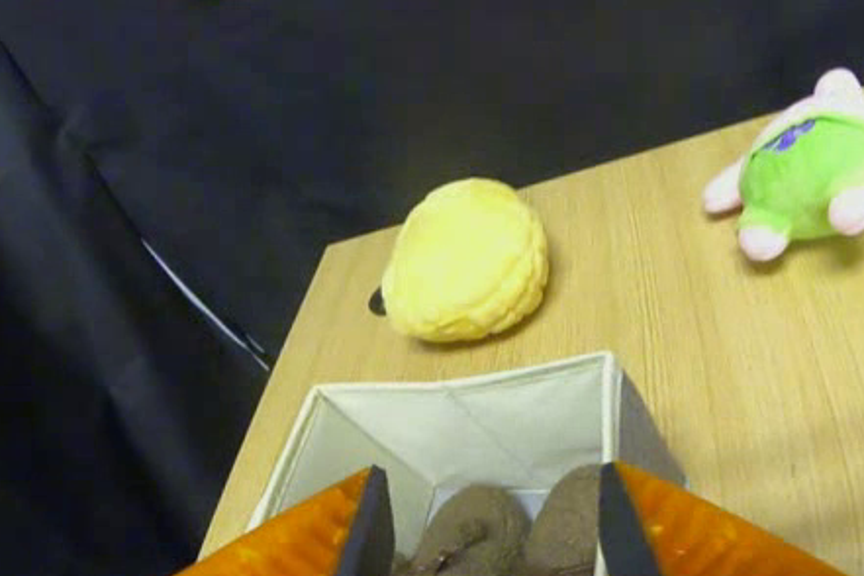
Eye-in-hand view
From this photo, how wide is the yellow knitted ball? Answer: 13.9 cm
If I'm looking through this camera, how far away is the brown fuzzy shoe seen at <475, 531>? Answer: 34.3 cm
